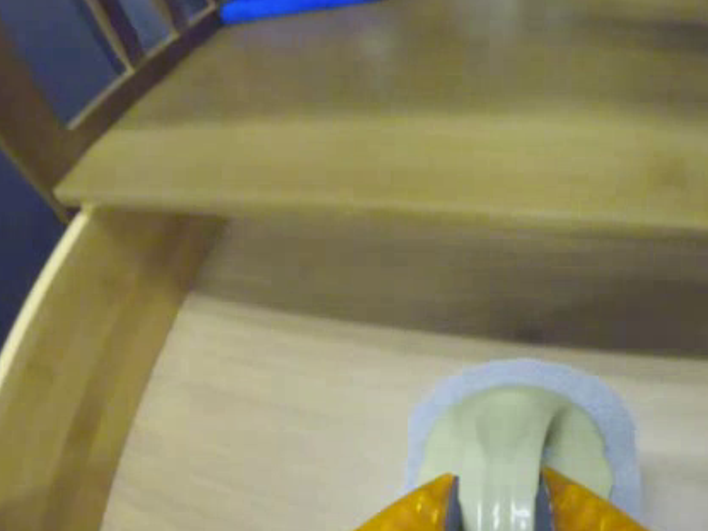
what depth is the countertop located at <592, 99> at 7.4 inches
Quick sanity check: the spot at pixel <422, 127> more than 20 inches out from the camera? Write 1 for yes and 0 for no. 0
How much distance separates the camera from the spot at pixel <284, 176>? 8.4 inches
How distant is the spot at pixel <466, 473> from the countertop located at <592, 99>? 6.3 inches
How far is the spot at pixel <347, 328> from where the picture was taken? 12.0 inches
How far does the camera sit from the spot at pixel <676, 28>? 8.2 inches
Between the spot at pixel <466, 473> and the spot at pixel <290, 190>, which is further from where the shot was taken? the spot at pixel <290, 190>
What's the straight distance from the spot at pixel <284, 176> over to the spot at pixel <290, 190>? 0.4 inches
